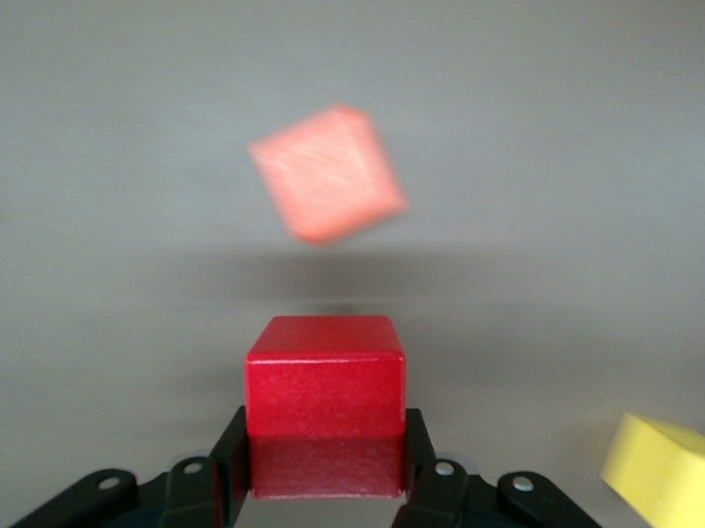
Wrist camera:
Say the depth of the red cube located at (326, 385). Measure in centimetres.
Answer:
roughly 13.6 centimetres
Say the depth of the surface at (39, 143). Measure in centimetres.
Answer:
roughly 23.1 centimetres
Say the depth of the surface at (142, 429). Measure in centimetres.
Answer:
roughly 25.6 centimetres
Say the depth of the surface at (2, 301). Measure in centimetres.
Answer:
roughly 24.1 centimetres
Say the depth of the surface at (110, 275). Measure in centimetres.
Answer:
roughly 24.3 centimetres
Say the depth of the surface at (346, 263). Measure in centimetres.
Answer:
roughly 25.2 centimetres
